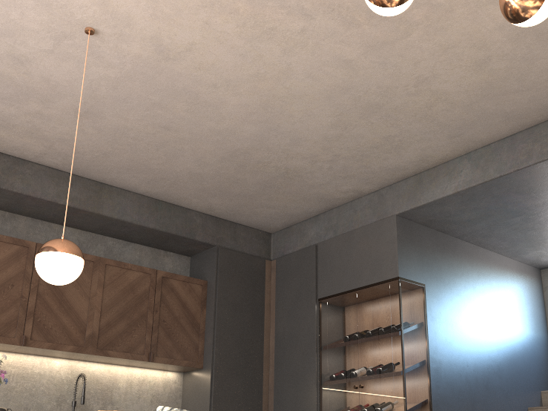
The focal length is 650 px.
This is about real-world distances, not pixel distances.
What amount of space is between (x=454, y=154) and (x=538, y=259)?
219cm

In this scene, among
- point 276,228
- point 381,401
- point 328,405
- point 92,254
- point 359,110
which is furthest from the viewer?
point 276,228

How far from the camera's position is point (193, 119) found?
4855 millimetres

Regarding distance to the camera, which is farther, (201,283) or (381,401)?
(201,283)

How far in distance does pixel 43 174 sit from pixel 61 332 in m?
1.33

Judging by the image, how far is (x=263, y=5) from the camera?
370 cm

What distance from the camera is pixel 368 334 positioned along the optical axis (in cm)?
557

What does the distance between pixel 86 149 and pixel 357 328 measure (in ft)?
9.58

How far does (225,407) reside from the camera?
598cm

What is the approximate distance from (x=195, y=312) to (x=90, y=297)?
3.48 feet

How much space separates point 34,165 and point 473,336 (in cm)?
413

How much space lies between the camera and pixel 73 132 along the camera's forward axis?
16.6ft

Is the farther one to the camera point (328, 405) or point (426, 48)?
point (328, 405)

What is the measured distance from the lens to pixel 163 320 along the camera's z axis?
19.8 ft

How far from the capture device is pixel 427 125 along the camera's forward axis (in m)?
4.85

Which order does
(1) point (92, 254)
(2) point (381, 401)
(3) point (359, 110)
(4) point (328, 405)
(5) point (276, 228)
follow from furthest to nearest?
1. (5) point (276, 228)
2. (1) point (92, 254)
3. (4) point (328, 405)
4. (2) point (381, 401)
5. (3) point (359, 110)

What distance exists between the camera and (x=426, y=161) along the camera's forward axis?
212 inches

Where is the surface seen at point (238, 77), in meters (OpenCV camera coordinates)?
(-0.23, -0.83, 4.35)

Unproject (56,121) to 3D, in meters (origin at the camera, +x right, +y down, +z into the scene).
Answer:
(-1.60, -0.61, 4.92)

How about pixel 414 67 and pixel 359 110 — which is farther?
pixel 359 110

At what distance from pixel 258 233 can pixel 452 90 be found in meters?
3.02

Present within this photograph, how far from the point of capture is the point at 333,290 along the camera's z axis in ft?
19.8

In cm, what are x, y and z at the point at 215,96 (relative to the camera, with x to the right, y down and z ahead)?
(-40, -74, 456)
